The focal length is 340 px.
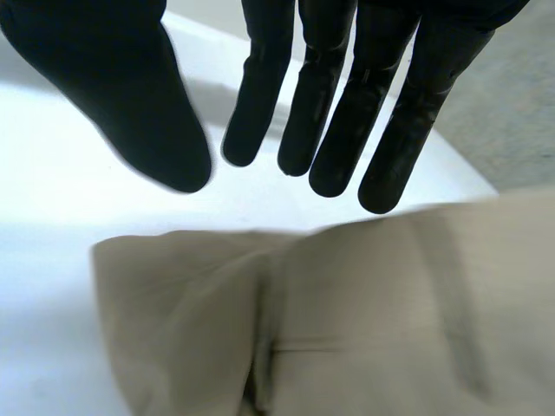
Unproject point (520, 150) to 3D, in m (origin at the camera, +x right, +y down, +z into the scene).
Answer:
(0.468, -0.104, 0.643)

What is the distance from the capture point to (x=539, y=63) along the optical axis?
63.0cm

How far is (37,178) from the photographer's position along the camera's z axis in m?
0.239

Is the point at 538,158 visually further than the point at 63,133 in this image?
Yes

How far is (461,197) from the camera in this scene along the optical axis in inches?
23.00

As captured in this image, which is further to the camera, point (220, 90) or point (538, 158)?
point (538, 158)

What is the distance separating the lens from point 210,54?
1.680 feet

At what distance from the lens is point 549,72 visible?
616 millimetres

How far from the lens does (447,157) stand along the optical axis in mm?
730

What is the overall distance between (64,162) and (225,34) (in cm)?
43.4

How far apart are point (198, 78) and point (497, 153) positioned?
597 mm

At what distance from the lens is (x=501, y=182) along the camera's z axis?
66.7cm

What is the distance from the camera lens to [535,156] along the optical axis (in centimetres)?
62.1

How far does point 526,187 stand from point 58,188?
0.734m

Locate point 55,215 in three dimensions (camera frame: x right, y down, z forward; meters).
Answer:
(-0.148, 0.007, 0.230)

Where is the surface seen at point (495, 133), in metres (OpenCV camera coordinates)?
(0.448, -0.144, 0.685)

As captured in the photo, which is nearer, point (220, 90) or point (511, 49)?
point (220, 90)

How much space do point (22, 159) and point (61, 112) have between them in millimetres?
69

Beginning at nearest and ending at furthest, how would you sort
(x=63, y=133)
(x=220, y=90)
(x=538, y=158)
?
1. (x=63, y=133)
2. (x=220, y=90)
3. (x=538, y=158)

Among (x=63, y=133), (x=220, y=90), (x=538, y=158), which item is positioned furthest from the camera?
(x=538, y=158)

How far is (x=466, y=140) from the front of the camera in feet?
2.409

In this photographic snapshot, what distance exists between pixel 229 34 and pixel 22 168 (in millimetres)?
466

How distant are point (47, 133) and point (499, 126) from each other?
0.761 m
